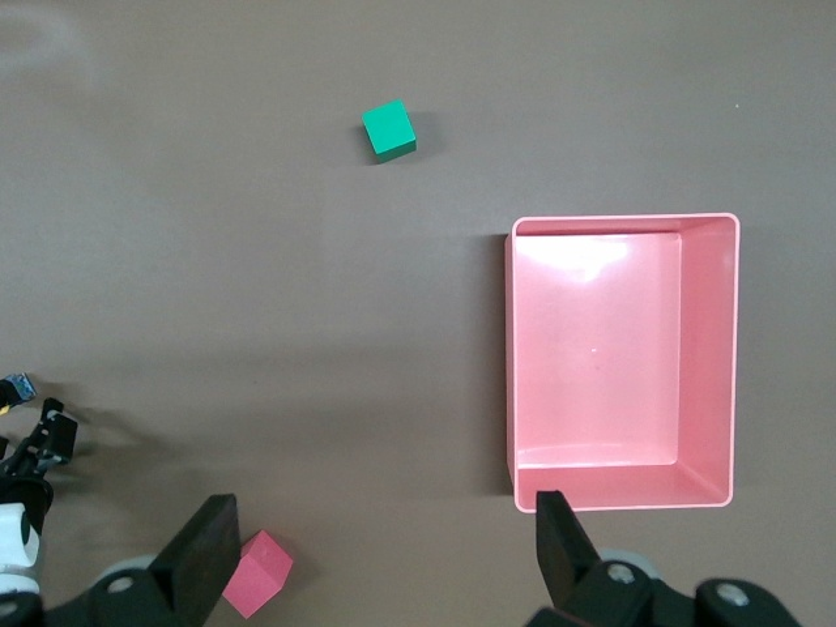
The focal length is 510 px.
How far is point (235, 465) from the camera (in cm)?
65.5
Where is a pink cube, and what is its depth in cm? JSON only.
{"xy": [259, 578], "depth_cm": 59.9}
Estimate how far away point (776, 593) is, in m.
0.664
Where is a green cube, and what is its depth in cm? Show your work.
Location: (389, 131)
Opposite edges: (380, 105), (399, 156)
Span in pixels = √((399 - 380)² + (156 - 105)²) = 54 px
Actual span ≈ 5.9 cm
Distance from the camera = focal length × actual span / span in pixels = 510 × 5.9 / 54 = 55.7 cm
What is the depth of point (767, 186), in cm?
62.3
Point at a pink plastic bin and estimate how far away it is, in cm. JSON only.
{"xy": [622, 303], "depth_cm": 63.6}
